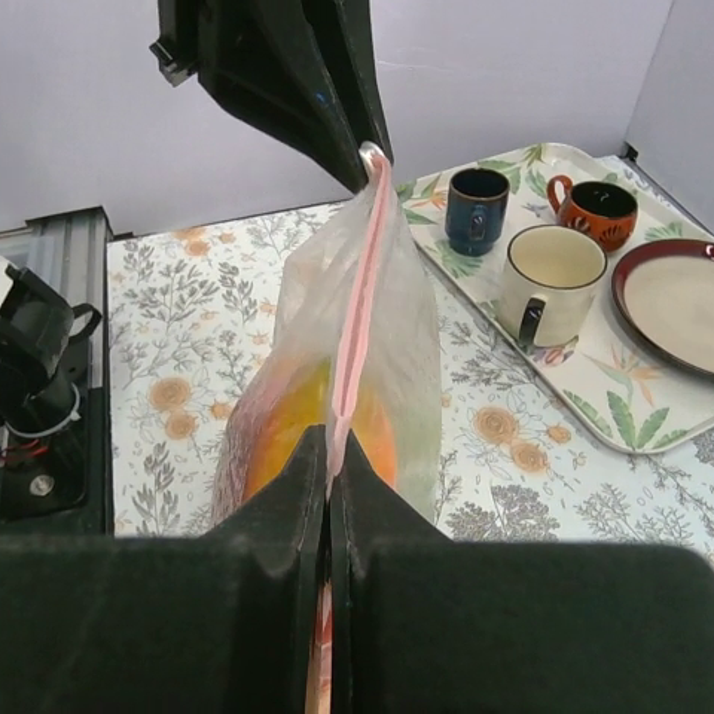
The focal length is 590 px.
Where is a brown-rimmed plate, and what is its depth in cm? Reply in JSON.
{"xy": [710, 305], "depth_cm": 59.5}
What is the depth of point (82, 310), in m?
0.574
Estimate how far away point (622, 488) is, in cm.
48.0
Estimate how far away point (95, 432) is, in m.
0.527
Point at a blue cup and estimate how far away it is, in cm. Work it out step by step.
Location: (478, 192)
Opposite edges: (466, 255), (483, 170)
Size in pixels = √((483 - 466)² + (255 - 170)²) = 87 px
Physical size ≈ 9.3 cm
Distance = focal length · physical size / size in pixels = 590 · 9.3 / 87 = 63.1 cm
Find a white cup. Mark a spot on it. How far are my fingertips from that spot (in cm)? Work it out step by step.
Where the fingertips would meet: at (329, 438), depth ≈ 14.9 cm
White cup: at (554, 268), depth ≈ 55.3 cm
Ahead = object depth - fingertip depth = 55.3 - 14.9 = 40.4 cm
Right of the fingertips ≈ 20.9 cm
Down from the fingertips ≈ -10.9 cm
Total distance = √(ahead² + right² + down²) = √(40.4² + 20.9² + (-10.9)²) = 46.8 cm
